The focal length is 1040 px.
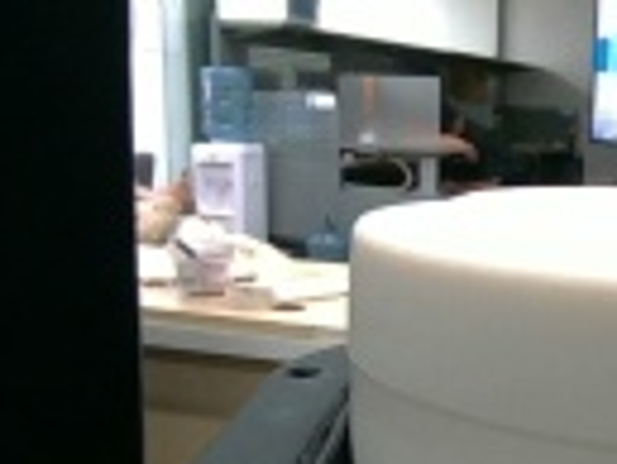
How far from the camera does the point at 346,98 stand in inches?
168.63

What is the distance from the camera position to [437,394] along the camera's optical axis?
0.062 metres

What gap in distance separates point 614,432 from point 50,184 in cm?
130.2

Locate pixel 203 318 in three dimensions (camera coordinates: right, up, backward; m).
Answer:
(-0.153, -0.136, -1.688)

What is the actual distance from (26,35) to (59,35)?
0.044 m

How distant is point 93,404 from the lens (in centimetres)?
133.7

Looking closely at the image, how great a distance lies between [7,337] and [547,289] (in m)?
1.378

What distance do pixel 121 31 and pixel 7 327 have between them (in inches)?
15.42

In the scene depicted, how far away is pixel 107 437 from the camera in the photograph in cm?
133.4

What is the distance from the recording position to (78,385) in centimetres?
134.1

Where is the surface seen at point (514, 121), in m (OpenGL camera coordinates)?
(1.074, 0.582, -5.466)

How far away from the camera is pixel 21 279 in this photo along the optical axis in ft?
4.452

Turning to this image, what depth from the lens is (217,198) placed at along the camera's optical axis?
4.248m

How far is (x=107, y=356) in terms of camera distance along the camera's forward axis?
4.320 feet

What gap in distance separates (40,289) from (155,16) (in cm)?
349.4

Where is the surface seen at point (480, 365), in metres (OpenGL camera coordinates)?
(0.010, -0.008, -0.059)

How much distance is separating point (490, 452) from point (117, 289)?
1.259m

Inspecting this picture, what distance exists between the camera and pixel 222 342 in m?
1.677
